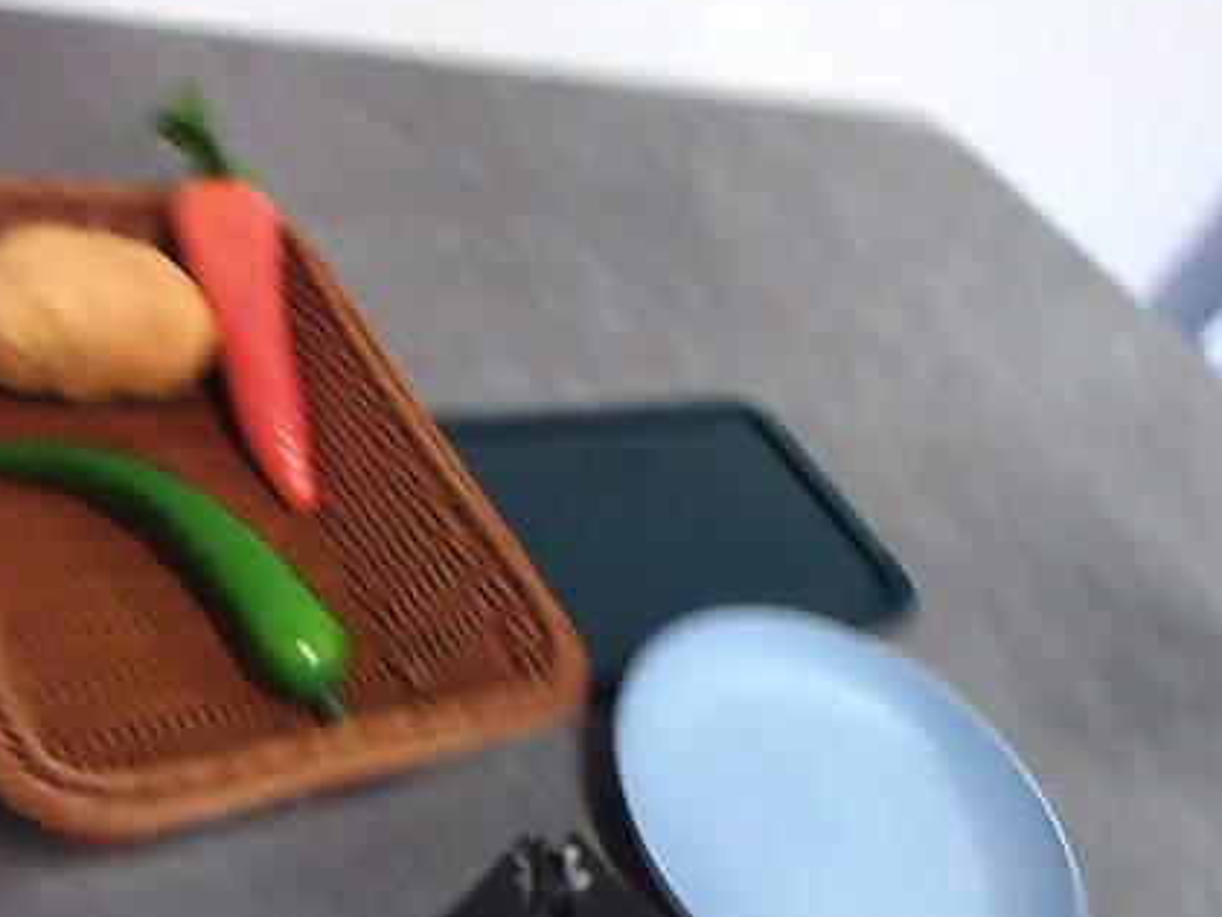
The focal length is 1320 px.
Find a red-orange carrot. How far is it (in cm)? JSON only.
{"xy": [257, 327], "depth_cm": 51.1}
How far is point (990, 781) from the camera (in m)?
0.565
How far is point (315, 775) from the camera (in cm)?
37.4
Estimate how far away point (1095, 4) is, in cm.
120.9
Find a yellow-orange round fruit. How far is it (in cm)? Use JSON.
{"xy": [80, 310], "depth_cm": 47.0}
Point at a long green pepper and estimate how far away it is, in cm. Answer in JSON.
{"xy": [181, 534], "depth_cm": 45.1}
